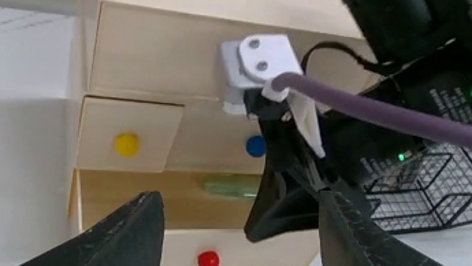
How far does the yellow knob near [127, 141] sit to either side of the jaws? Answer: 3.7 in to the left.
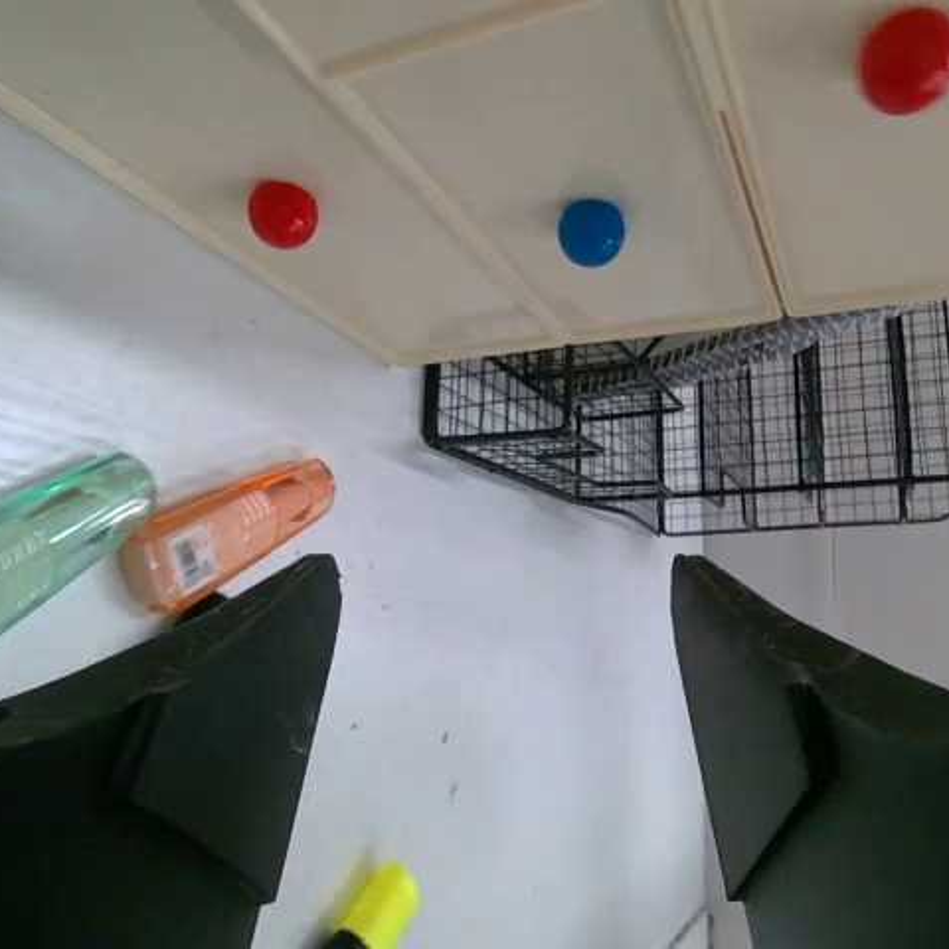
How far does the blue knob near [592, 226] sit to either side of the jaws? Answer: 0.9 in to the right.
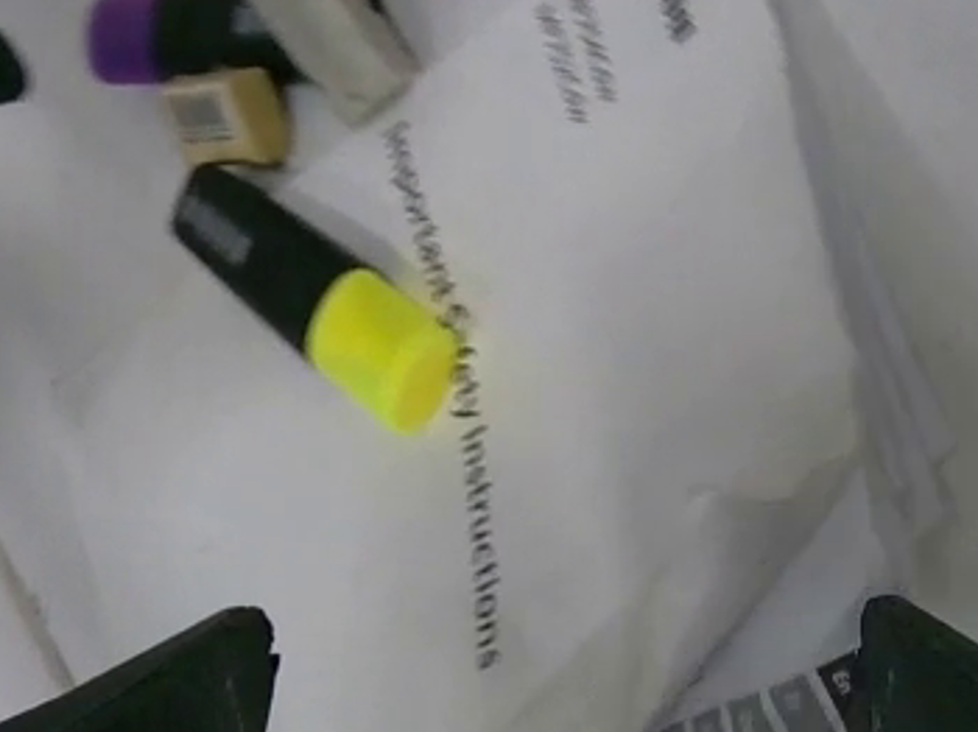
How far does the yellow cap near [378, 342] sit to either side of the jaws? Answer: 1.8 in to the left.
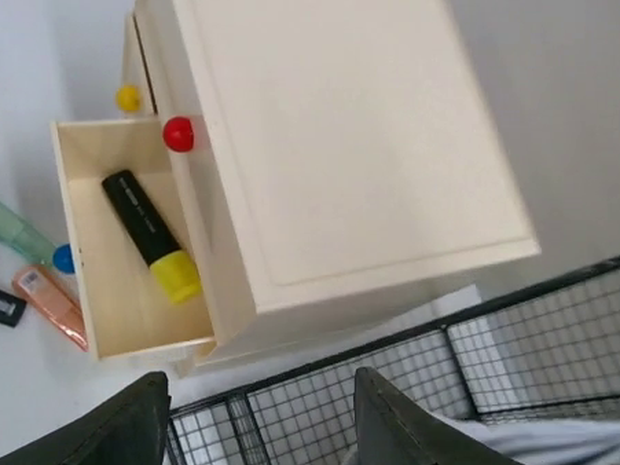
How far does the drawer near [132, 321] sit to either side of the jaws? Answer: 3.7 in to the left.
